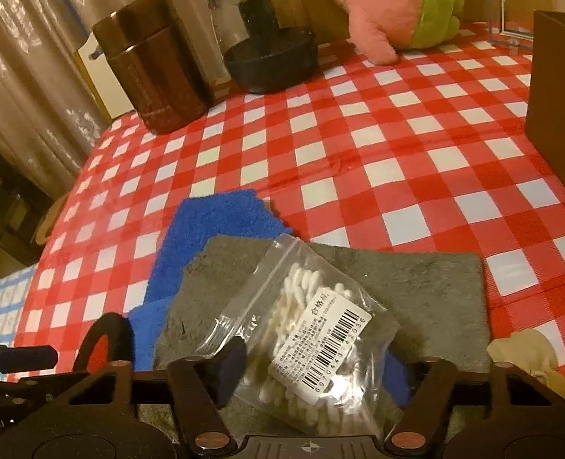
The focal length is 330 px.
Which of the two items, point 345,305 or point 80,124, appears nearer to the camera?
point 345,305

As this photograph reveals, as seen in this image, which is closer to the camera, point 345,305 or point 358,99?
point 345,305

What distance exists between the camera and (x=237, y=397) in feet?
0.491

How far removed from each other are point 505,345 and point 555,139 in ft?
0.552

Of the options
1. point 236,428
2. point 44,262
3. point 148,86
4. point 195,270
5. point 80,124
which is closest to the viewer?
point 236,428

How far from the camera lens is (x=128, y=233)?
12.38 inches

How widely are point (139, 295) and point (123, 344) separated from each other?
5.8 centimetres

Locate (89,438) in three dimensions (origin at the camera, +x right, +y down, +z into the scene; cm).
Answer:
(-4.0, 4.0, 4.8)

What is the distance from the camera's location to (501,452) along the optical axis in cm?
4.1

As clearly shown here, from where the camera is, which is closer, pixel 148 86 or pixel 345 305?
pixel 345 305

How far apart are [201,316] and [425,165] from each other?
0.196 meters

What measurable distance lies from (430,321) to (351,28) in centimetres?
36.8

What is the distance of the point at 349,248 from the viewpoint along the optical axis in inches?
7.79

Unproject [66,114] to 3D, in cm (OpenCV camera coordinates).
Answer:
(-107.7, -59.6, 133.3)

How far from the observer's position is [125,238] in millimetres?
311

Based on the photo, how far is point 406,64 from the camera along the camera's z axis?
356 mm

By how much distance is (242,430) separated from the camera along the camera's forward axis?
5.50 inches

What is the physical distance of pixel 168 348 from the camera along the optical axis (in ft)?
0.554

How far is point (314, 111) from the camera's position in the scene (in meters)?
0.342

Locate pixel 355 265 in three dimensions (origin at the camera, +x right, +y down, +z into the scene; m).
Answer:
(0.042, 0.021, 0.189)

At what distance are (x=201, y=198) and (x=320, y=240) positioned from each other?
101 millimetres

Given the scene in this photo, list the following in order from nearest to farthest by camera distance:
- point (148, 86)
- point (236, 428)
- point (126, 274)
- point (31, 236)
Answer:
point (236, 428), point (126, 274), point (148, 86), point (31, 236)

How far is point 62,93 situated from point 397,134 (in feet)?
5.295
